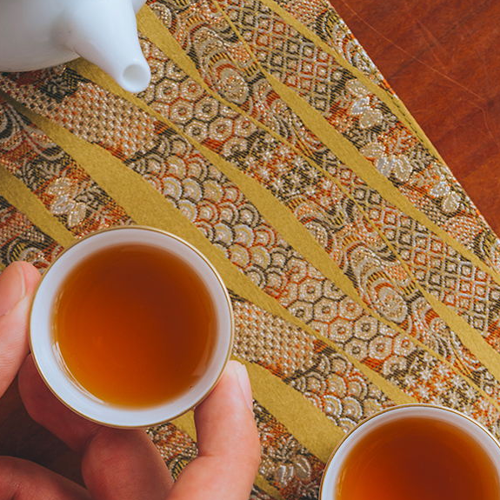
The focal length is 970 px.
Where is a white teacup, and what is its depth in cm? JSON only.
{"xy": [55, 355], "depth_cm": 31.5}
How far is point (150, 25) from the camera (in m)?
0.34
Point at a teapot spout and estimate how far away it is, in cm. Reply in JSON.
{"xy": [108, 36], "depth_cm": 27.2}
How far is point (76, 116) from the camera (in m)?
0.34
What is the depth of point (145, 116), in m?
0.34
